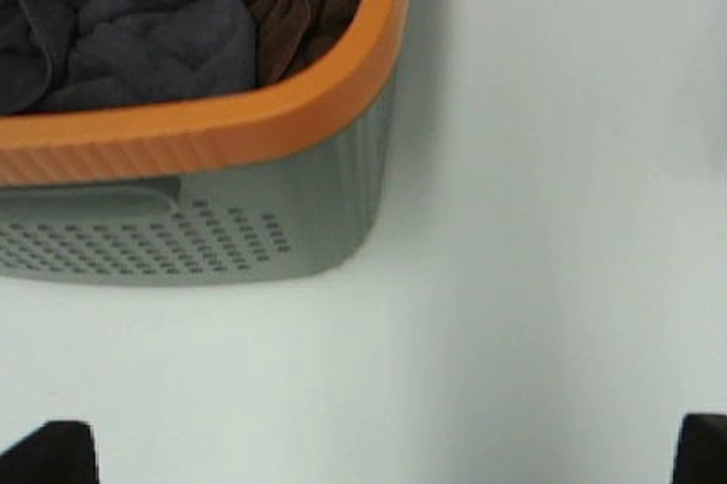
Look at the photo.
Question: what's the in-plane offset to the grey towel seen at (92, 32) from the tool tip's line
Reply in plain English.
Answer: Just 11.8 cm left and 3.1 cm up.

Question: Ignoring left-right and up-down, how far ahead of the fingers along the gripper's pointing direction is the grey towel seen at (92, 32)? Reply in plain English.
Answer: The grey towel seen at (92, 32) is 27.1 cm ahead.

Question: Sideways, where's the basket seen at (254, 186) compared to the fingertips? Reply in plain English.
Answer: 3.9 cm left, roughly.

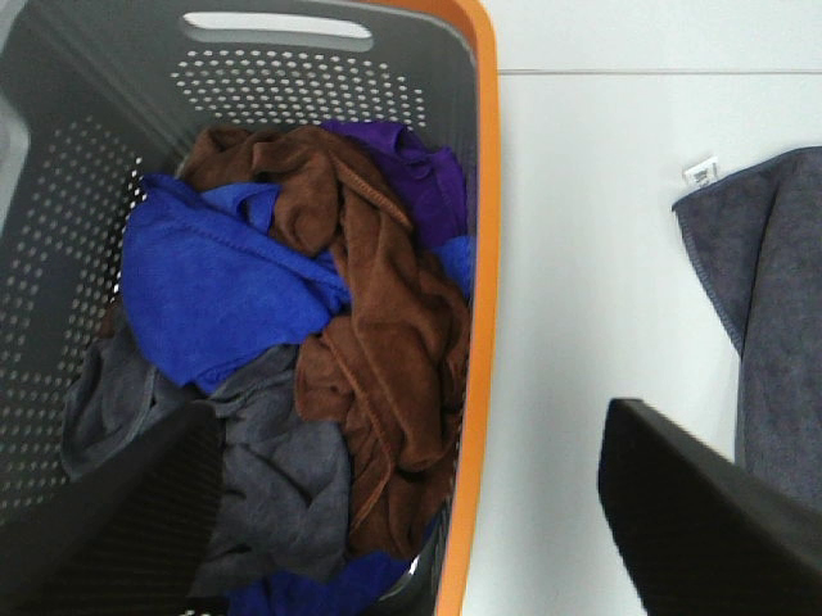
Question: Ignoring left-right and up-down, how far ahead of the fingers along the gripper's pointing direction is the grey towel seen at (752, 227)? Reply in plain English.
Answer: The grey towel seen at (752, 227) is 34.2 cm ahead.

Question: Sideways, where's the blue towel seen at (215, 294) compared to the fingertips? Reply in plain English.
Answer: 12.0 cm left, roughly.

